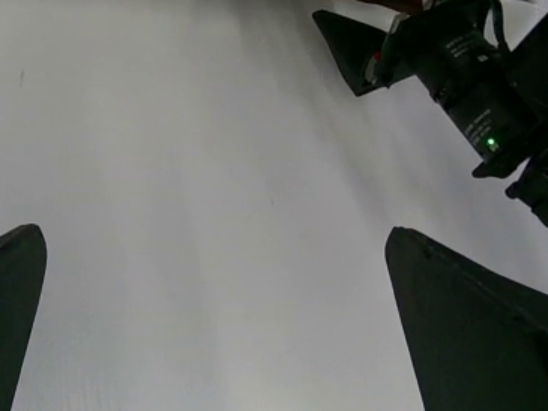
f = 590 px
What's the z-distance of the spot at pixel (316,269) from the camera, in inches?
19.2
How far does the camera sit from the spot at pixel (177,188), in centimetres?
44.7
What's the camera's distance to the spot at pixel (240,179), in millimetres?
479
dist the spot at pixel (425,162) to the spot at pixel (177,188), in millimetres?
277
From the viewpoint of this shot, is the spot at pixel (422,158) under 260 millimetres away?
No
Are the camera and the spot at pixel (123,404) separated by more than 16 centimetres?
Yes
